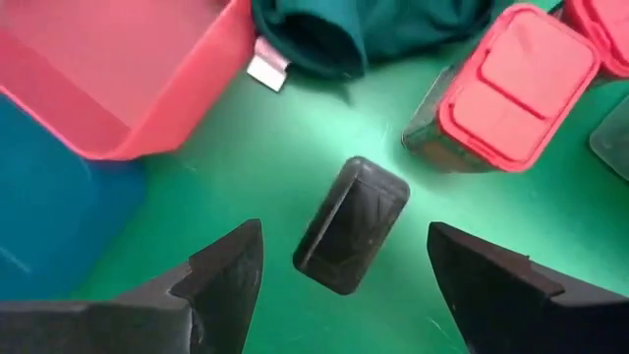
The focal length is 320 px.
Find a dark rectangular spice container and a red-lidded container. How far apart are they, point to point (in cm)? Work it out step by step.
Dark rectangular spice container: pixel (351, 225), depth ≈ 13.8 cm
Red-lidded container: pixel (511, 84), depth ≈ 13.6 cm
Offset in the image plane ≈ 9.2 cm
Depth offset = 13.8 - 13.6 = 0.2 cm
Total distance = sqrt(offset in the image plane^2 + depth offset^2) = sqrt(9.2^2 + 0.2^2) = 9.2 cm
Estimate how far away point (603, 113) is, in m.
0.213
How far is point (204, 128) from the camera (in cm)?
22.5
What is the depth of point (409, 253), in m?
0.220
